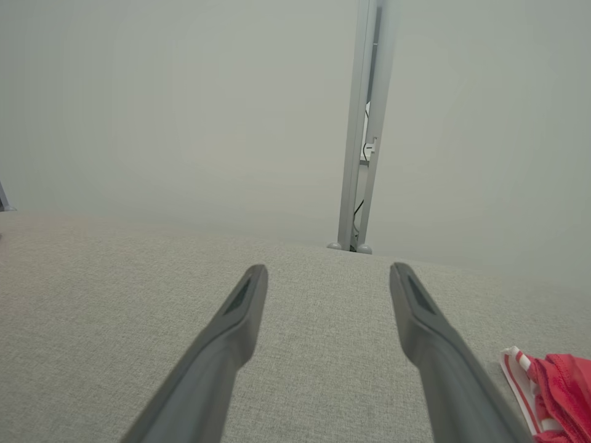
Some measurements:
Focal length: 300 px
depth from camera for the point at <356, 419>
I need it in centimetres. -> 19.2cm.
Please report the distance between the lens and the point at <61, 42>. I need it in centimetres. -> Somewhere near 73.7cm.
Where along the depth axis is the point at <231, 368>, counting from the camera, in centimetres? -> Roughly 7.3cm from the viewpoint.
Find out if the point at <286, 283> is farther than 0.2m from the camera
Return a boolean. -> True
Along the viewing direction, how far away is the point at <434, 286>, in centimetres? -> Maybe 36.0cm.
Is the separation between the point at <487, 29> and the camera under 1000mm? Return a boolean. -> True
